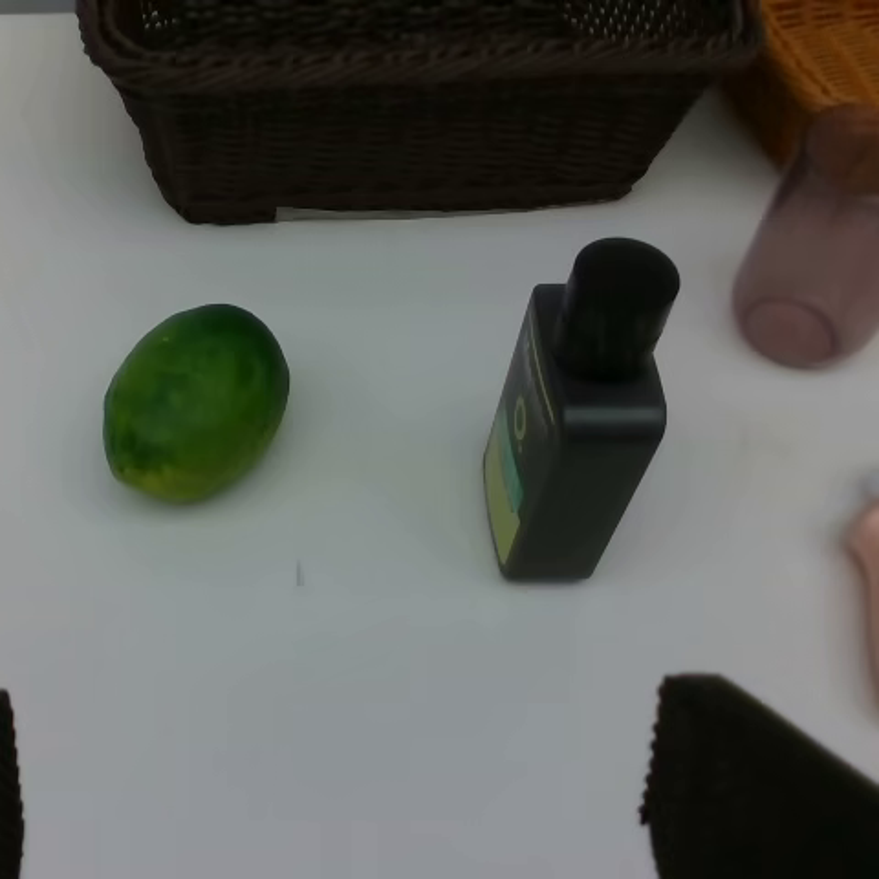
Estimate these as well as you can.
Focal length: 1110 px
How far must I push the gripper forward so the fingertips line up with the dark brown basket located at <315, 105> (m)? 0.377 m
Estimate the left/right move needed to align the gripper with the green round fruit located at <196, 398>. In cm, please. 3.9 cm left
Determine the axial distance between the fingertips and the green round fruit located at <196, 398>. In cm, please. 26.6 cm
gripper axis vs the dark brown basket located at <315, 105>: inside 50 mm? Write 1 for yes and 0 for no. 1
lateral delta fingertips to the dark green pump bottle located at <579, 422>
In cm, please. 8.4 cm right
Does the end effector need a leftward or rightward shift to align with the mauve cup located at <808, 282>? right
